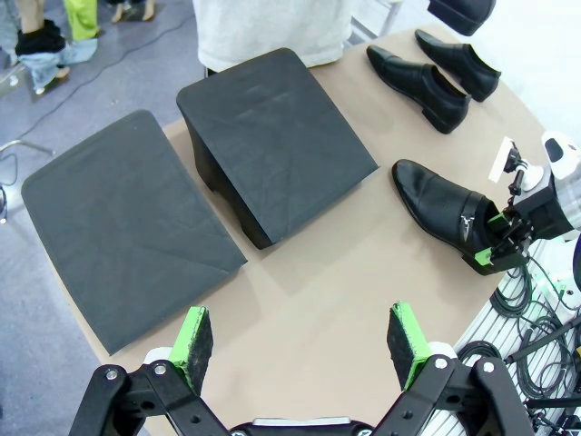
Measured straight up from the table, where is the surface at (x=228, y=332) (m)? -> 0.000m
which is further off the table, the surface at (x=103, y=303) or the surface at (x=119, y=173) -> The surface at (x=119, y=173)
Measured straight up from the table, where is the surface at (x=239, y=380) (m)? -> 0.000m
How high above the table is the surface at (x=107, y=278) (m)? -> 0.079m
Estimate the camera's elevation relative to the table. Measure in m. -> 0.458m
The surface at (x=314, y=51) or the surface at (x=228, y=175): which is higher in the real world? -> The surface at (x=228, y=175)
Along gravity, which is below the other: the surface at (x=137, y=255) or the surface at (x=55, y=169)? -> The surface at (x=137, y=255)
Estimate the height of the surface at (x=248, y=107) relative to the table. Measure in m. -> 0.101m
